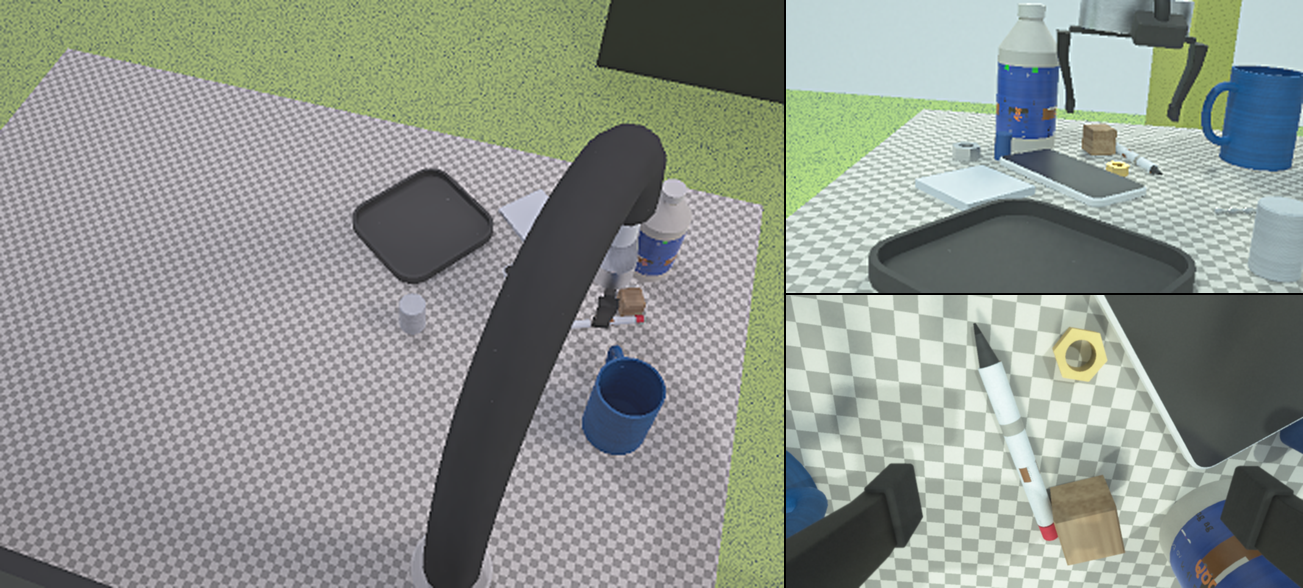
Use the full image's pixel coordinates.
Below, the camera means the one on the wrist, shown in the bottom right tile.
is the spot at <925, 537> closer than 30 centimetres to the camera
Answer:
yep
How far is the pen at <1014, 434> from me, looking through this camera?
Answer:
13.0 centimetres
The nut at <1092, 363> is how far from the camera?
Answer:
12.1 centimetres
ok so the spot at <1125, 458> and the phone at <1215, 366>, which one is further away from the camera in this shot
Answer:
the spot at <1125, 458>
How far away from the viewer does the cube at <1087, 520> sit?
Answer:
12.9 centimetres
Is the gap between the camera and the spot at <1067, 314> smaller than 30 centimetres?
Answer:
yep
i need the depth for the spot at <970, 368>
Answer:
12.7 centimetres
